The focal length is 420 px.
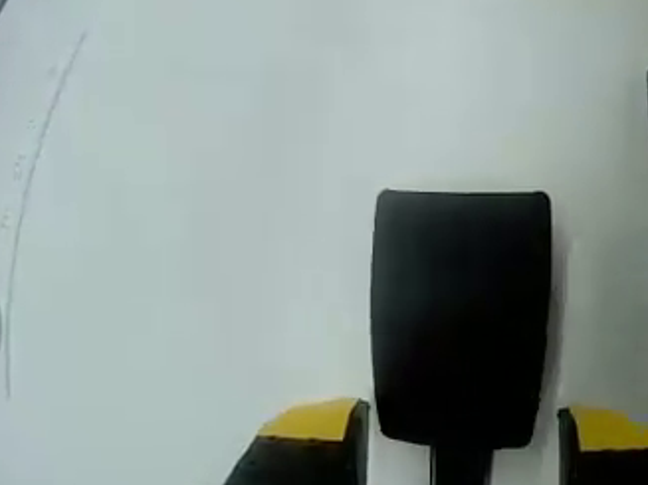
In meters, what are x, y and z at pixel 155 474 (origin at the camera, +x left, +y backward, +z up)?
(0.086, -0.163, -0.104)

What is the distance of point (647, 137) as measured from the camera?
11.0 centimetres

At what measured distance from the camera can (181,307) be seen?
17.0 centimetres

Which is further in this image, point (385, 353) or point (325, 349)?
point (325, 349)

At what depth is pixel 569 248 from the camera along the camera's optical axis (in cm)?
11.7

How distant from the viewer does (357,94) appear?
0.156 m

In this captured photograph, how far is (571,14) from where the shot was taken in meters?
0.128

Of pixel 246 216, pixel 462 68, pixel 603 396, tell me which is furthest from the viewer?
pixel 246 216

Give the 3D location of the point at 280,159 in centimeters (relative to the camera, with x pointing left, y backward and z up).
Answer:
(1.8, -16.3, 3.2)

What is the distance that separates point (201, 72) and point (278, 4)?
50mm

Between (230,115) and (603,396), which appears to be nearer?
(603,396)

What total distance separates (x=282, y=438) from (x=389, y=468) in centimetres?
5.8

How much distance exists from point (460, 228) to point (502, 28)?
0.094 meters

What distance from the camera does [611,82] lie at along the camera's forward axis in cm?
11.8

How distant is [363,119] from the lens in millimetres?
153

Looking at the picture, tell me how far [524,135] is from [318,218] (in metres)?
0.079

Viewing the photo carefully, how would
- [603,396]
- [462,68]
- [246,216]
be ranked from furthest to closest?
[246,216], [462,68], [603,396]

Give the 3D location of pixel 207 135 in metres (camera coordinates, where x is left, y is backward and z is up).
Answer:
(0.055, -0.181, 0.046)

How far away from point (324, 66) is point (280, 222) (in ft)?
0.219

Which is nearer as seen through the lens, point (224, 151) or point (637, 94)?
point (637, 94)

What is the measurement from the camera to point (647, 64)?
0.370ft

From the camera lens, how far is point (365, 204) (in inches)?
5.75

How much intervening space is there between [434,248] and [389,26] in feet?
0.344
